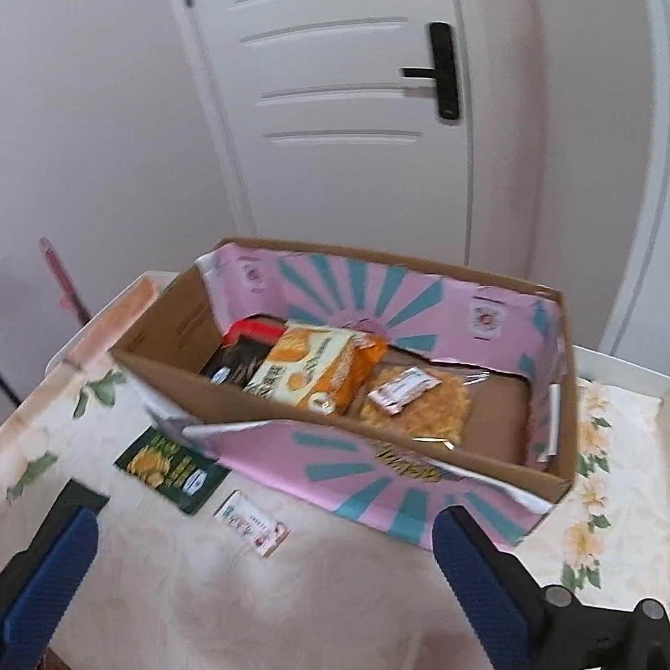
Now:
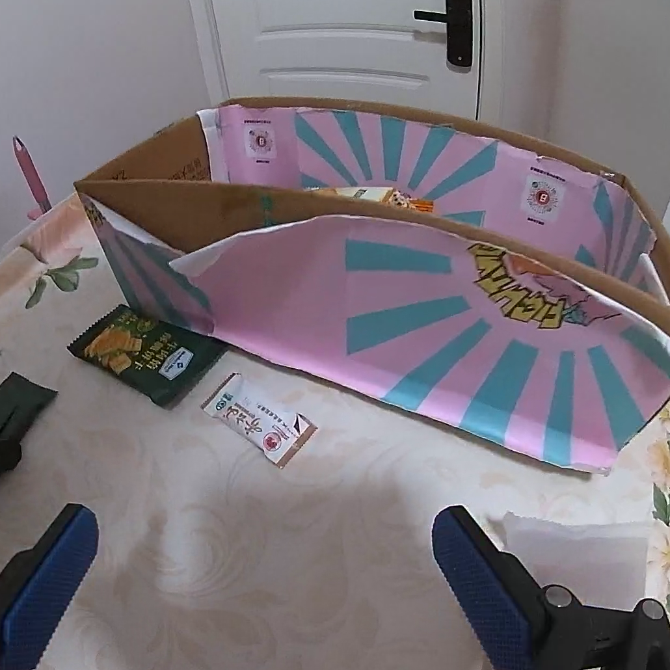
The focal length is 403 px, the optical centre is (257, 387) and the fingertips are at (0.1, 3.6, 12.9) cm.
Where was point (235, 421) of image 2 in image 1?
[236, 527]
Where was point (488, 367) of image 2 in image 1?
[400, 499]
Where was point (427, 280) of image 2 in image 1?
[347, 453]
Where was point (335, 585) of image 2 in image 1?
[300, 635]
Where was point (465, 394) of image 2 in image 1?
[392, 510]
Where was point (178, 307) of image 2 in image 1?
[194, 441]
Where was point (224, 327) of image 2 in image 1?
[227, 457]
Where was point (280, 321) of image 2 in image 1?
[262, 460]
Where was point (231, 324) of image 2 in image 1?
[231, 457]
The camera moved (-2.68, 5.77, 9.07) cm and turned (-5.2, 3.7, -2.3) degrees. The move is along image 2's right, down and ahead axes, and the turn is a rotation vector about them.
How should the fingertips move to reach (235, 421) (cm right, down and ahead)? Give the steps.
In image 1: (236, 527)
Lens distortion: too large to triangulate
Depth by eye ≈ 18.7 cm
Right of the camera = (x − centre x) × depth ÷ focal length = (235 − 257) × 18.7 ÷ 403 = -1.0 cm
Down from the camera = (y − centre y) × depth ÷ focal length = (421 − 387) × 18.7 ÷ 403 = 1.6 cm
Offset = (right, down, depth) − fingertips = (-1.0, 1.6, 18.7) − (0.1, 3.6, 12.9) = (-1.1, -2.0, 5.8) cm
Between the fingers? no
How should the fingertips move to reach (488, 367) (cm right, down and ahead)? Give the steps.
In image 1: (400, 499)
Lens distortion: too large to triangulate
Depth by eye ≈ 14.9 cm
Right of the camera ≈ 9.7 cm
Down from the camera ≈ -0.8 cm
Offset = (right, down, depth) − fingertips = (9.7, -0.8, 14.9) − (0.1, 3.6, 12.9) = (9.6, -4.4, 2.0) cm
Between the fingers? no
